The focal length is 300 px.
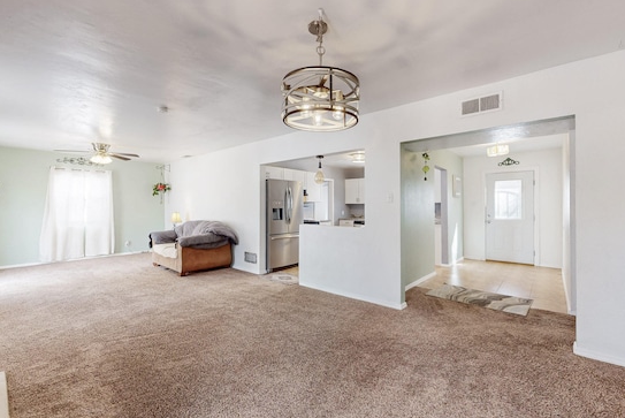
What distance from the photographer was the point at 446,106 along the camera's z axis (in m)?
3.21

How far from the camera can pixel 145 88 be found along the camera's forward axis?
3.18 m

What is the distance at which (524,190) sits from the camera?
20.2 ft

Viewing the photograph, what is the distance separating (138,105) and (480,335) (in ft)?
15.2

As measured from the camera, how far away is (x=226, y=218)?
6.47 m

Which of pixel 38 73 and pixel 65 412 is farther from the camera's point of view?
pixel 38 73

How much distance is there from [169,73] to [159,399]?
267 centimetres

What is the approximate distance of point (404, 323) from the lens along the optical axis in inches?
128

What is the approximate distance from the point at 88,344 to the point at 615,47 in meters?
5.20

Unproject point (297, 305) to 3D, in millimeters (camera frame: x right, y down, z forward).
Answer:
(-180, 1253, 3906)

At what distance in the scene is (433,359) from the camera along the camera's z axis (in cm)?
247

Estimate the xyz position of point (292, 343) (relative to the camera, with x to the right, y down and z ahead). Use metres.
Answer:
(-0.17, 1.26, 2.83)

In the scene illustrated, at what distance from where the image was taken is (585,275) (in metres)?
2.42

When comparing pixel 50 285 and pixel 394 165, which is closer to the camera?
pixel 394 165

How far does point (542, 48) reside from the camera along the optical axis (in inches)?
88.5

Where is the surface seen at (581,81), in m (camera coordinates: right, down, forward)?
(2.29, -1.09, 2.40)

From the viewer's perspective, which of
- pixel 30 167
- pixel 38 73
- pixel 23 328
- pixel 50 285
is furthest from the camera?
pixel 30 167

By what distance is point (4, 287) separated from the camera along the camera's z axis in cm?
504

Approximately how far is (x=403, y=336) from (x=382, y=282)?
974 millimetres

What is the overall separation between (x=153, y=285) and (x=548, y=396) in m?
5.24

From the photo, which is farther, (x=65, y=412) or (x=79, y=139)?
(x=79, y=139)

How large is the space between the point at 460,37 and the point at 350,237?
2733 mm

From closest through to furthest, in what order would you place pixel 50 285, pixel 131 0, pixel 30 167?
pixel 131 0 → pixel 50 285 → pixel 30 167
